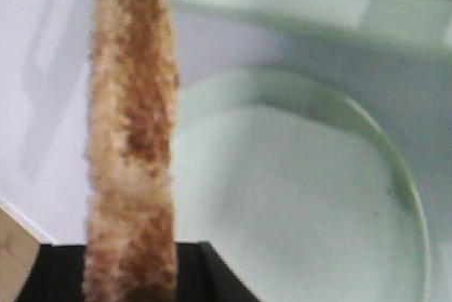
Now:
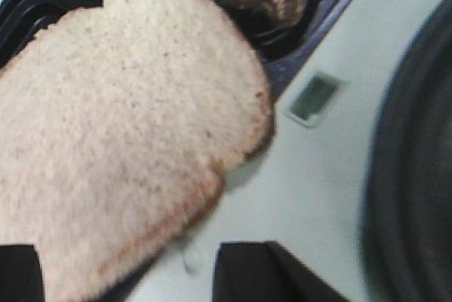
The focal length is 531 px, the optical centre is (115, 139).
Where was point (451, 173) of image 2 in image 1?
out of view
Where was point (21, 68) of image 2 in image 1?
out of view
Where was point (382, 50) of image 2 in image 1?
out of view
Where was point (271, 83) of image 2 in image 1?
out of view
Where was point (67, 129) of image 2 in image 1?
out of view
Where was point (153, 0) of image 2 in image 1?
out of view
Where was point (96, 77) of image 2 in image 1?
out of view
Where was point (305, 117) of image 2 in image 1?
out of view
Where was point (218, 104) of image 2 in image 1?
out of view
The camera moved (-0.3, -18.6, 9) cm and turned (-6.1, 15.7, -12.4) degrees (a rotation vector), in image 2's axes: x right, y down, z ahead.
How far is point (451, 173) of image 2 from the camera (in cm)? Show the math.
Same point in image 1: out of view, so can't triangulate
Depth by eye ≈ 15.8 cm
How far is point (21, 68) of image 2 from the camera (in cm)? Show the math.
Same point in image 1: out of view, so can't triangulate
Depth by eye ≈ 22.5 cm
